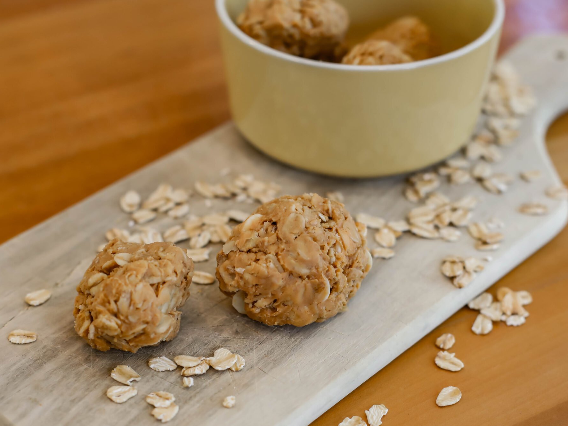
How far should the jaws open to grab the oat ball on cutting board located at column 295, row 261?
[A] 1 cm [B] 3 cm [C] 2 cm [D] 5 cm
D
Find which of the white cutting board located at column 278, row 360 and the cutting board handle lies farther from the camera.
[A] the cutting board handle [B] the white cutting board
A
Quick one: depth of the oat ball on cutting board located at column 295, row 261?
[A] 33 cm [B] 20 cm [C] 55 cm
A
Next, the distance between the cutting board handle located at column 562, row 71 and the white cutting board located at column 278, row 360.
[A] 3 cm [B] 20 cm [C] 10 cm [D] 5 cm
B
